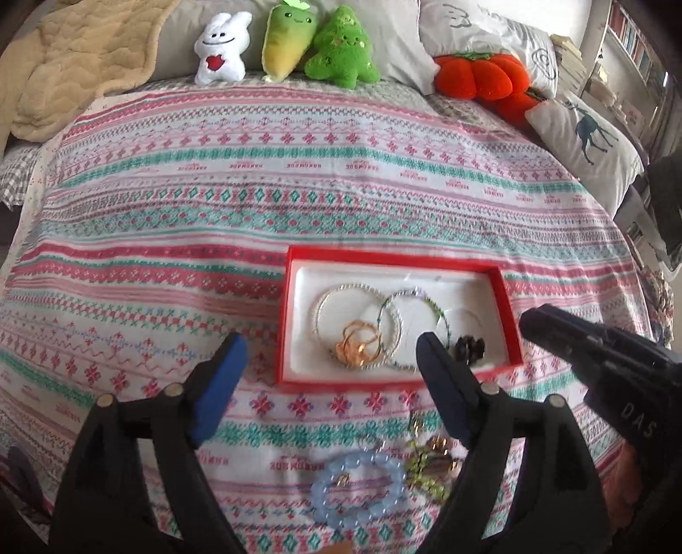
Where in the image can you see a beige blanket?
[73, 64]

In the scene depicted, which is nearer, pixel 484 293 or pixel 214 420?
pixel 214 420

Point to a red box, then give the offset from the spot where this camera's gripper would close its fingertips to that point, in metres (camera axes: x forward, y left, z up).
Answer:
(294, 258), offset (0.057, 0.025, 0.043)

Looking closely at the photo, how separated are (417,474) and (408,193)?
0.30 m

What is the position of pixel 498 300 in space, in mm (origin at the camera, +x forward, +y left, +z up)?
(191, -144, -26)

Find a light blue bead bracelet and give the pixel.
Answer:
(358, 486)

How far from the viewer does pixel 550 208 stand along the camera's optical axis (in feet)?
1.07

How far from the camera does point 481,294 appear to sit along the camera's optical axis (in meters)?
0.20

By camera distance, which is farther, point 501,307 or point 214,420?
point 501,307

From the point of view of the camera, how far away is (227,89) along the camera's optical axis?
32.4 centimetres

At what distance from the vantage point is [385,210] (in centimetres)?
26.8

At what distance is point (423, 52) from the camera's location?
0.50 meters

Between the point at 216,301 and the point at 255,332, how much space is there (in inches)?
1.61

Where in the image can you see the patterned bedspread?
(299, 192)

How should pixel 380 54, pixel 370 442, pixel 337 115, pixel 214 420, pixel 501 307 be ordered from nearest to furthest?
1. pixel 214 420
2. pixel 370 442
3. pixel 501 307
4. pixel 337 115
5. pixel 380 54

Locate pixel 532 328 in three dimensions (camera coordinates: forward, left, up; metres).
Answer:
(0.111, -0.112, -0.033)

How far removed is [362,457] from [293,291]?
13.5cm

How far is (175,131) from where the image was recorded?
28.9 centimetres

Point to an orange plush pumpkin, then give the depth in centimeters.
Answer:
[482, 77], 48.4 centimeters

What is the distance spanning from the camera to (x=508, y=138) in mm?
364

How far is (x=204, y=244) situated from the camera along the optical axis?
0.702 feet

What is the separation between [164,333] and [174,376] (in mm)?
34
